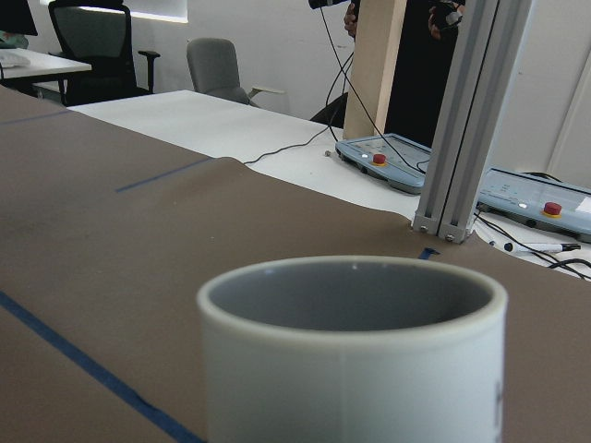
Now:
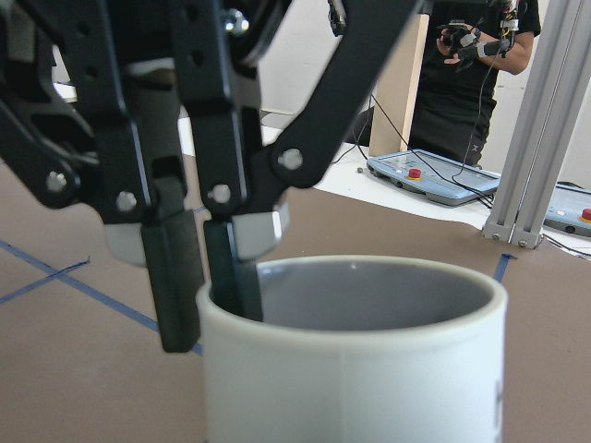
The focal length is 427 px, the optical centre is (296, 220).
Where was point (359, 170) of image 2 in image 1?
[327, 153]
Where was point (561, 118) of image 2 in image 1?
[487, 104]
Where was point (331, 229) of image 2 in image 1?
[255, 215]
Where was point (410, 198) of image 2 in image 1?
[370, 185]
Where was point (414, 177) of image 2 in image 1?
[378, 163]
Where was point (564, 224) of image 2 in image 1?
[525, 218]
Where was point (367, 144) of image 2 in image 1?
[340, 126]
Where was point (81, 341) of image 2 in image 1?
out of view
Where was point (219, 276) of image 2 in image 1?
moved
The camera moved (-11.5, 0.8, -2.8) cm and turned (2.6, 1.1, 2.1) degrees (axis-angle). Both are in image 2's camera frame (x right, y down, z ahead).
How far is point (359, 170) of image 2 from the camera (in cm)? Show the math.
Match in image 1: (327, 153)
Lens distortion: small
Without the rotation = (327, 153) rotated by (-2.6, -1.1, -2.1) degrees = (317, 172)
Disparity in x = 317 - 359 = -42 px
Pixels from centre = 317 - 296 = 21 px
Depth = (focal length * move right - pixels from centre * move ahead) / disparity = (427 * (-11.5) - 21 * (-2.8)) / (-42) = (-4910.5 - (-58.8)) / (-42) = -4851.7 / (-42) = 115.5 cm
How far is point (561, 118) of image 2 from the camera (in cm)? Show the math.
Match in image 1: (487, 104)
Lens distortion: small
Without the rotation = (487, 104) rotated by (-2.6, -1.1, -2.1) degrees = (471, 119)
Disparity in x = 471 - 561 = -90 px
Pixels from centre = 471 - 296 = 175 px
Depth = (focal length * move right - pixels from centre * move ahead) / disparity = (427 * (-11.5) - 175 * (-2.8)) / (-90) = (-4910.5 - (-490)) / (-90) = -4420.5 / (-90) = 49.1 cm
